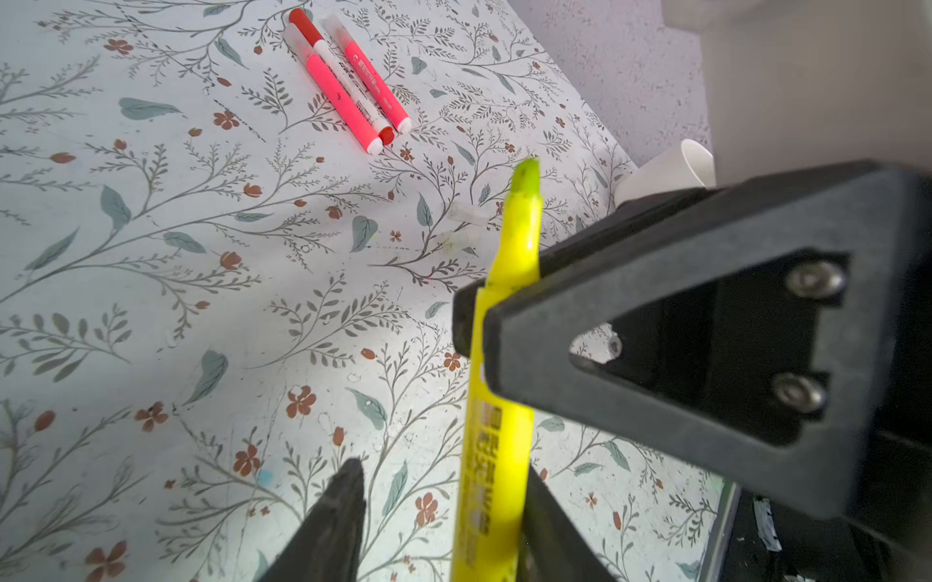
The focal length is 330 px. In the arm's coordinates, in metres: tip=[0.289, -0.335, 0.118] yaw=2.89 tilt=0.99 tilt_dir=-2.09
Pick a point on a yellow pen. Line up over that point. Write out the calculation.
Yellow pen: pixel (500, 421)
Where the gripper would land: (436, 475)
Gap right in the image ≈ -0.002 m
Gap up in the image ≈ 0.010 m
Image right, in the arm's axes = (cos(yaw), sin(yaw)) = (cos(2.89), sin(2.89)) = (-0.969, 0.249)
Image up, in the arm's axes = (-sin(yaw), cos(yaw)) = (-0.249, -0.969)
Move = gap right * image right + gap up * image up = -0.002 * (-0.969, 0.249) + 0.010 * (-0.249, -0.969) = (-0.001, -0.010) m
New position = tip + move = (0.289, -0.335) + (-0.001, -0.010) = (0.288, -0.345) m
Distance to move = sqrt((-0.001)^2 + (-0.010)^2) = 0.010 m
Lined up before moving (within 0.02 m)? 0.010 < 0.02, so yes
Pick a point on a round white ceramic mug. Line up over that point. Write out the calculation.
Round white ceramic mug: pixel (681, 168)
Where the gripper would land: (436, 475)
Gap right in the image ≈ 0.297 m
Gap up in the image ≈ 0.263 m
Image right, in the arm's axes = (cos(yaw), sin(yaw)) = (cos(2.89), sin(2.89)) = (-0.969, 0.249)
Image up, in the arm's axes = (-sin(yaw), cos(yaw)) = (-0.249, -0.969)
Move = gap right * image right + gap up * image up = 0.297 * (-0.969, 0.249) + 0.263 * (-0.249, -0.969) = (-0.353, -0.181) m
New position = tip + move = (0.289, -0.335) + (-0.353, -0.181) = (-0.064, -0.516) m
Distance to move = sqrt((-0.353)^2 + (-0.181)^2) = 0.397 m
Lined up before moving (within 0.02 m)? 0.397 >= 0.02, so no
